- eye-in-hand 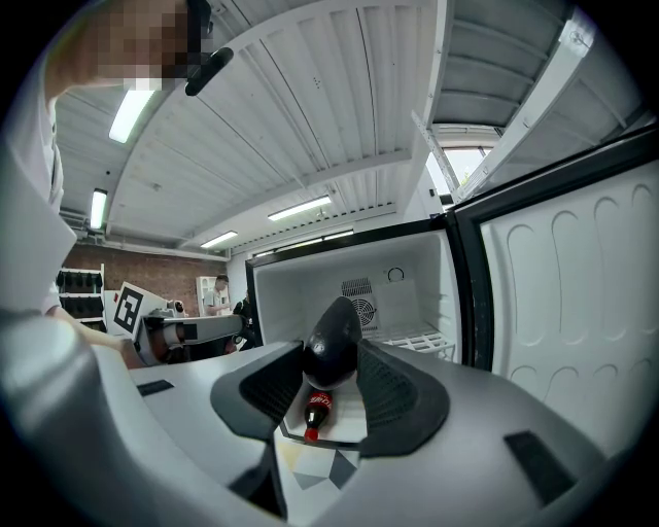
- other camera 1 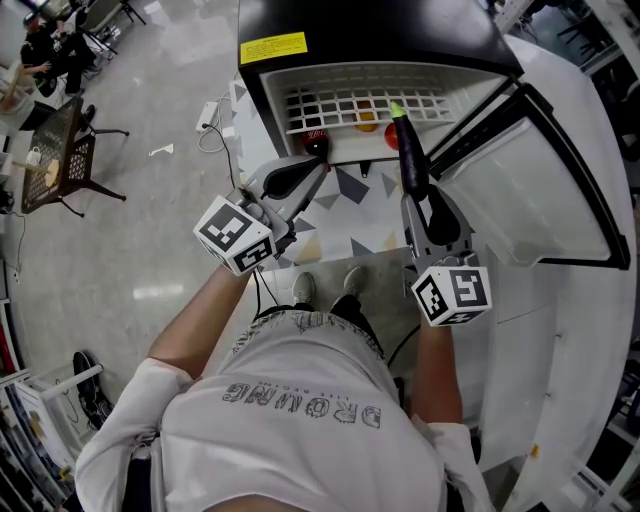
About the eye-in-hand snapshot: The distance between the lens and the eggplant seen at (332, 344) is 10 cm.
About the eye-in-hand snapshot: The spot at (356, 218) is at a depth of 376 cm.
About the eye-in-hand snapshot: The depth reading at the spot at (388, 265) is 43 cm.
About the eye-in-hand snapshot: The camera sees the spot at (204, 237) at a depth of 310 cm.
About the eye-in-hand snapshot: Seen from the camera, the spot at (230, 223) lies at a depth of 305 cm.
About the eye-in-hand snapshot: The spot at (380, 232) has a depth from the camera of 25 cm.
